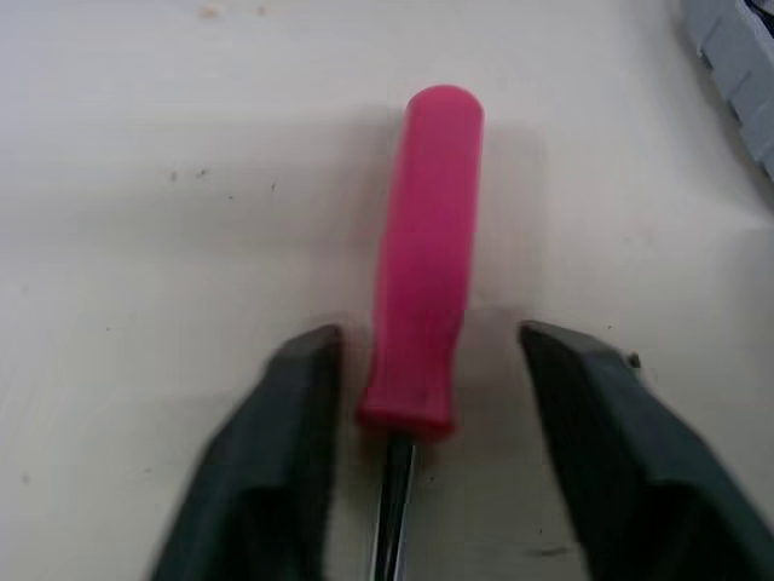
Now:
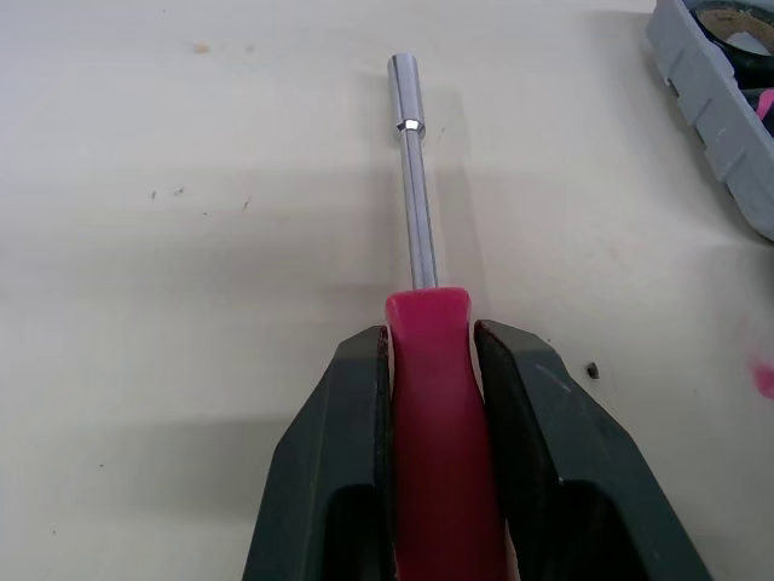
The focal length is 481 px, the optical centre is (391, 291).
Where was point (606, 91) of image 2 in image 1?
[635, 62]
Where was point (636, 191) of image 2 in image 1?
[669, 171]
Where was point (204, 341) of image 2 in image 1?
[240, 336]
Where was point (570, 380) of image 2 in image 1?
[638, 382]
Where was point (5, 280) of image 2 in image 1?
[23, 273]
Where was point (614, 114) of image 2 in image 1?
[644, 87]
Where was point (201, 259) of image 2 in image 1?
[229, 247]
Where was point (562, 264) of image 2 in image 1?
[598, 248]
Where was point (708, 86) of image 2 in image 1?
[747, 59]
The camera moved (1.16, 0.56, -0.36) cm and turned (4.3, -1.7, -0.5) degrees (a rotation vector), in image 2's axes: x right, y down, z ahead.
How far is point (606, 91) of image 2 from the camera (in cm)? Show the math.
Same point in image 1: (635, 62)
Lens distortion: small
Without the rotation = (635, 62) rotated by (-4.3, 1.7, 0.5) degrees = (647, 104)
Parallax in x = 647 - 606 = 41 px
Pixels from centre = 647 - 391 = 256 px
Depth = (focal length * move right - pixels from centre * move ahead) / parallax = (481 * 1.16 - 256 * (-0.36)) / 41 = (557.96 - (-92.16)) / 41 = 650.12 / 41 = 15.9 cm
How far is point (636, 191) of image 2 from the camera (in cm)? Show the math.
Same point in image 1: (669, 171)
Lens distortion: small
Without the rotation = (669, 171) rotated by (-4.3, 1.7, 0.5) degrees = (685, 209)
Parallax in x = 685 - 636 = 49 px
Pixels from centre = 685 - 391 = 294 px
Depth = (focal length * move right - pixels from centre * move ahead) / parallax = (481 * 1.16 - 294 * (-0.36)) / 49 = (557.96 - (-105.84)) / 49 = 663.8 / 49 = 13.5 cm
